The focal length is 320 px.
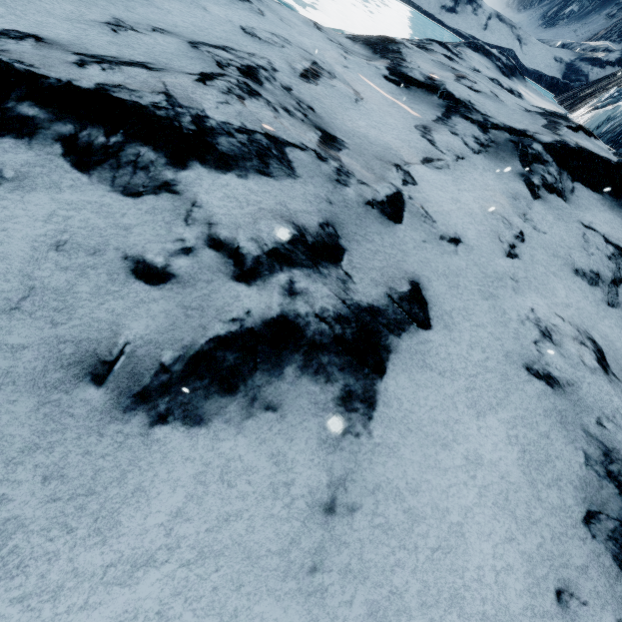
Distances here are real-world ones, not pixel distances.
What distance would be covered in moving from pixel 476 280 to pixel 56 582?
4295mm

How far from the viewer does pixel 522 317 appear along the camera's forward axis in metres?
3.78

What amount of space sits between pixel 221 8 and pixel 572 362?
324 inches

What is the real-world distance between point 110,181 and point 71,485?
6.51 feet

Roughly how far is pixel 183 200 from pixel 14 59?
1.74m

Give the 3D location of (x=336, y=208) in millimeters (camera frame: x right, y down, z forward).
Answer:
(273, -1076, 3347)

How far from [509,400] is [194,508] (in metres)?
2.84

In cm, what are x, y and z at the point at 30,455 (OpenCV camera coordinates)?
(-131, 67, 149)

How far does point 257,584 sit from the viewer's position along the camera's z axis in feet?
5.20

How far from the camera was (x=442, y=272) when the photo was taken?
372 cm

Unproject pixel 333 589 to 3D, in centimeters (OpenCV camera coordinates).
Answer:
(12, 149, 171)

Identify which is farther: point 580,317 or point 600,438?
point 580,317

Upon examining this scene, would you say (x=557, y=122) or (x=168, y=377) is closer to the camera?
(x=168, y=377)

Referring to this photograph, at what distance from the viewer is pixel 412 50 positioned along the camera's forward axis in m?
9.41

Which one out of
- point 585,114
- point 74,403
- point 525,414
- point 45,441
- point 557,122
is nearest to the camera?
point 45,441

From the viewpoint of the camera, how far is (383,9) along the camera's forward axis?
1938 cm

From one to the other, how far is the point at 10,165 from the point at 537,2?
228 ft

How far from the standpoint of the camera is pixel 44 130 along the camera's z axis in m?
2.33

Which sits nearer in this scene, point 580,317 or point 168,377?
point 168,377

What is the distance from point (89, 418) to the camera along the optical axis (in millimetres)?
1642

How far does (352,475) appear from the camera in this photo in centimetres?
208

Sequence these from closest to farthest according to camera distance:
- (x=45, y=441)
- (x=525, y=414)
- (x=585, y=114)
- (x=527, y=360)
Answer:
(x=45, y=441)
(x=525, y=414)
(x=527, y=360)
(x=585, y=114)

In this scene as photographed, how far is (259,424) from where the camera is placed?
1.98 m
